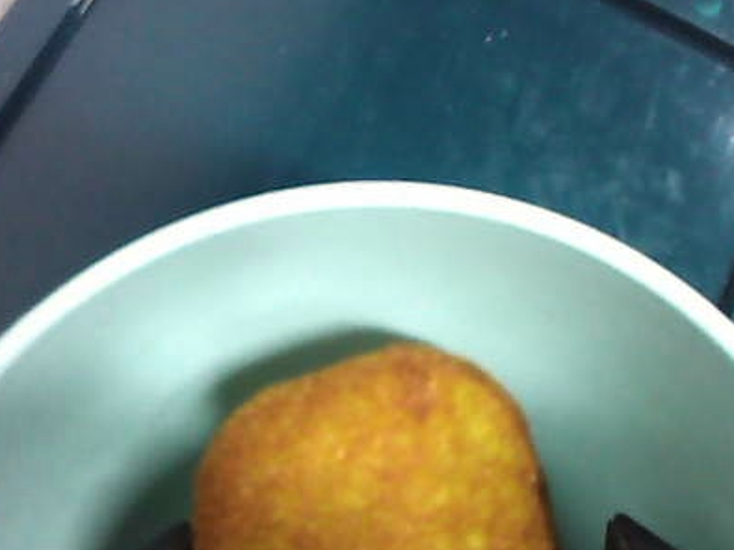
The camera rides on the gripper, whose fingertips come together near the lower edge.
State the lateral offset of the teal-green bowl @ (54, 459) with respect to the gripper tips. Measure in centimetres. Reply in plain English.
The lateral offset of the teal-green bowl @ (54, 459) from the gripper fingertips is 5.0 centimetres to the left.
